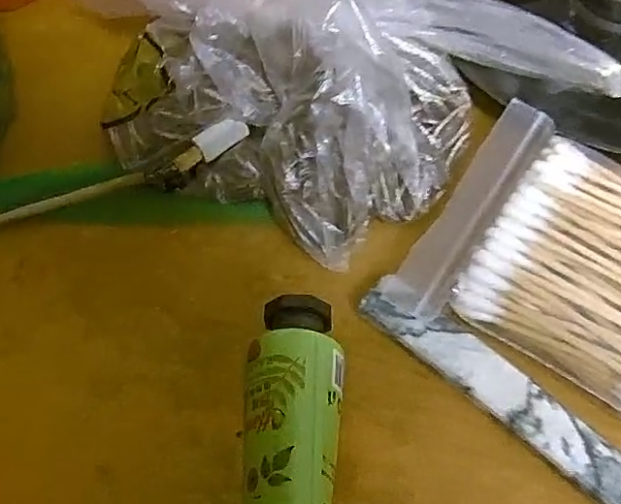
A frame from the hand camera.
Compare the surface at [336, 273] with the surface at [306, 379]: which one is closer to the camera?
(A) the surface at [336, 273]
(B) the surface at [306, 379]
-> B
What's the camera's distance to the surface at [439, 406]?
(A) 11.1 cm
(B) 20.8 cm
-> B
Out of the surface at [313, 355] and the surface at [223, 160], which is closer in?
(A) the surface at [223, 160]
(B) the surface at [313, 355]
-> B
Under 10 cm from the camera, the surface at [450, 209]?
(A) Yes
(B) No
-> B
